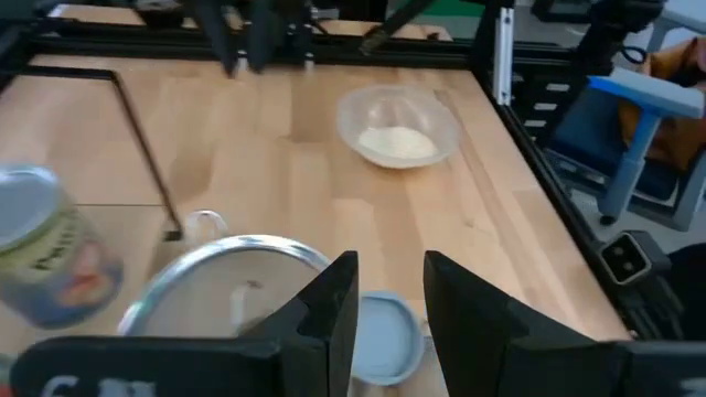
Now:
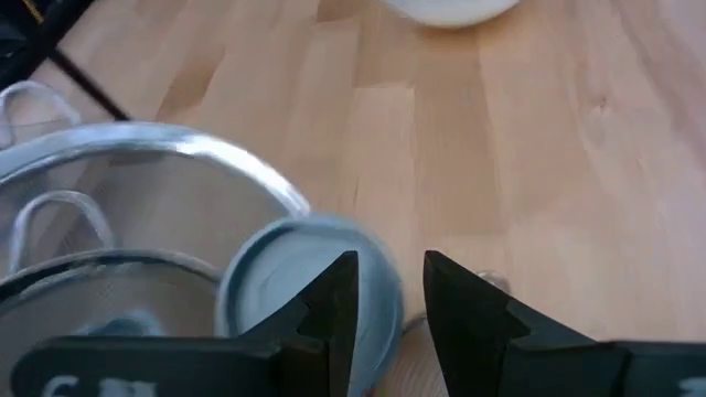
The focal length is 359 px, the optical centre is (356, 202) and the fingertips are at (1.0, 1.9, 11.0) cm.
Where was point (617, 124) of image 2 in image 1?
[478, 237]
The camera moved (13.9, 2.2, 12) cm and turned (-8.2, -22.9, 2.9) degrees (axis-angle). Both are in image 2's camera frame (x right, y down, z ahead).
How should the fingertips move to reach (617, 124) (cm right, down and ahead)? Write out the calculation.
Match in image 1: (478, 237)
Lens distortion: small
With the camera's turn undone = (478, 237) rotated by (8.2, 22.9, -2.9) degrees = (676, 175)
Shift in x = 676 − 617 = 59 px
Pixels from centre = 676 − 356 = 320 px
Depth = (focal length × move right − pixels from centre × move ahead) ÷ shift = (359 × 13.9 − 320 × 12) ÷ 59 = (4990.1 − 3840) ÷ 59 = 1150.1 ÷ 59 = 19.5 cm
Right of the camera ≈ 14.4 cm
Down from the camera ≈ -4.3 cm
From the fingertips = (right, down, depth) − fingertips = (14.4, -4.3, 19.5) − (1.0, 1.9, 11.0) = (13.4, -6.2, 8.5) cm
Would closing now pinch that exact spot? no
